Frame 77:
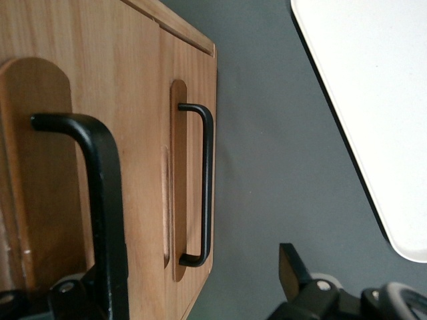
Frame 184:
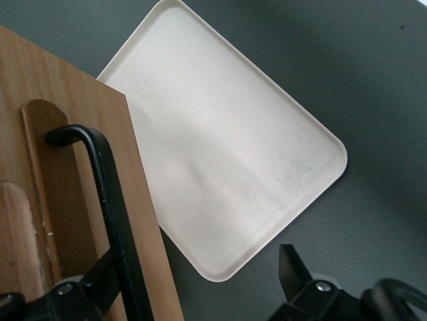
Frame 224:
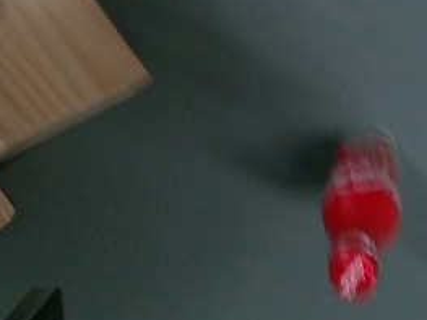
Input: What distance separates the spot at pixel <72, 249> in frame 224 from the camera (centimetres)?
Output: 64.0
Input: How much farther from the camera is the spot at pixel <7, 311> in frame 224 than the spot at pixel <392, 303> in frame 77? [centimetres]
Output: 60.5
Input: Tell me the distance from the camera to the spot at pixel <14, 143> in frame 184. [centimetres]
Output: 12.9
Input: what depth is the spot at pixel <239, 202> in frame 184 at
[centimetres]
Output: 37.4
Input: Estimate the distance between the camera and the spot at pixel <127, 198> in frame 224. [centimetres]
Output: 60.2
